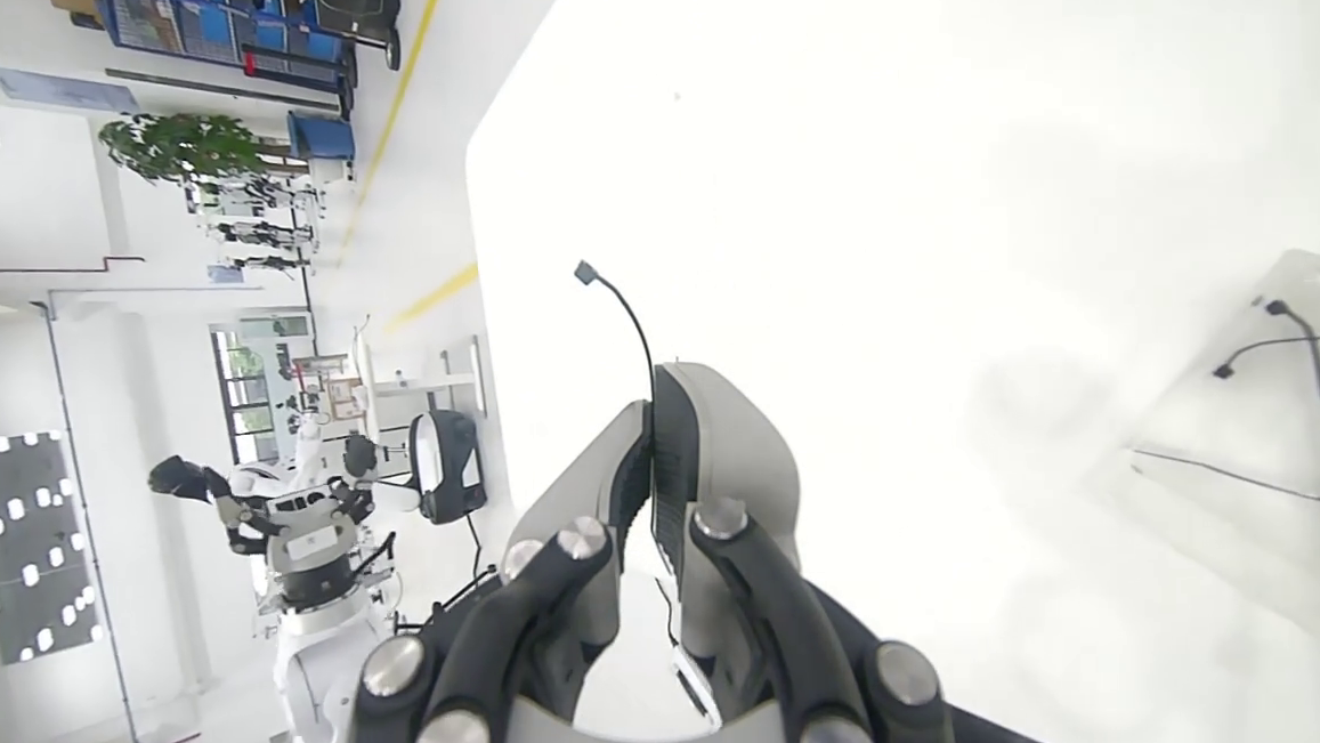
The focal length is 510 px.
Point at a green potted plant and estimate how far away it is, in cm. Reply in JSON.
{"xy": [181, 147], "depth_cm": 459.2}
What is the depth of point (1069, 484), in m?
0.22
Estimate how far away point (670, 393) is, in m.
0.12
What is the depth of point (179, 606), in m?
5.36
